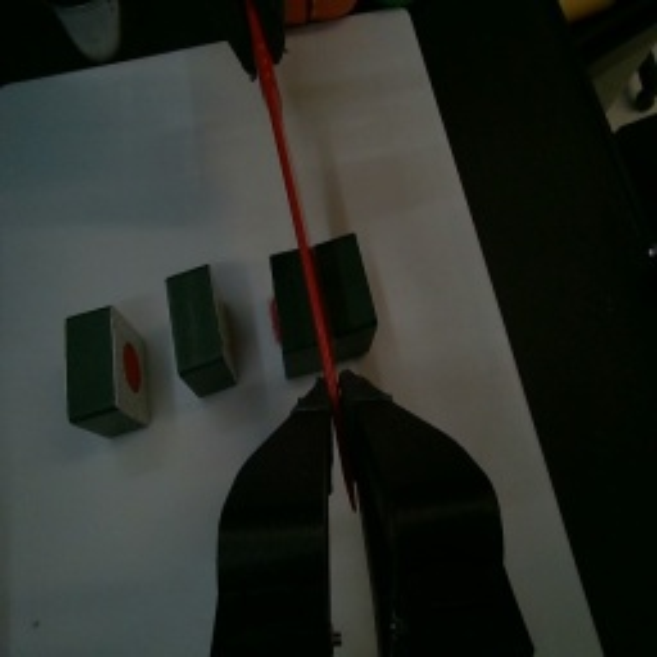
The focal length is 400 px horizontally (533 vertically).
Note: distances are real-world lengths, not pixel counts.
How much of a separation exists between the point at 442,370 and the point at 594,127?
0.160 m

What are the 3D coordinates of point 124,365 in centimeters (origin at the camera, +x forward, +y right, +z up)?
(17.3, -9.1, -1.2)

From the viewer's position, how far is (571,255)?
8.62 inches

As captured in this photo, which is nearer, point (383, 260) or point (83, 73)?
point (383, 260)

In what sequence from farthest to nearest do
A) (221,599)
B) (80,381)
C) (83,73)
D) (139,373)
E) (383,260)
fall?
(83,73) > (383,260) > (139,373) > (80,381) > (221,599)

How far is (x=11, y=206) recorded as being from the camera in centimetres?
22.5

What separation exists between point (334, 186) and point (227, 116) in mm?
76

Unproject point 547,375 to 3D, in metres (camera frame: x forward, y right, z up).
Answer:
(0.199, 0.110, -0.018)

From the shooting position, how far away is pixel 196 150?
235mm

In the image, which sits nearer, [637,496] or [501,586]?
[501,586]

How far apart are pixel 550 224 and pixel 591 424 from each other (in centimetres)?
8.6

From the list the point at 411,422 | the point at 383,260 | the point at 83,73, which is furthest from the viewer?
the point at 83,73

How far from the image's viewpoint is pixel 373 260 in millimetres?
217

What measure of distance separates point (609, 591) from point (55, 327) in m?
0.282

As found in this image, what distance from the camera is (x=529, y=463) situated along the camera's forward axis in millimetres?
187

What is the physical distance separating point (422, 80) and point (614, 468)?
198 millimetres

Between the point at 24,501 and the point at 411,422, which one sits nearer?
the point at 411,422

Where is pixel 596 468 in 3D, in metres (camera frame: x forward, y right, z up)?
(0.186, 0.127, -0.049)

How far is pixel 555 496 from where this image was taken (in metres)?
0.182

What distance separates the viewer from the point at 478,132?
243mm

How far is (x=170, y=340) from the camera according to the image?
0.204 meters

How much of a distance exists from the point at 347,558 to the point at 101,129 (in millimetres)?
232

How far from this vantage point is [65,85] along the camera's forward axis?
0.248 metres
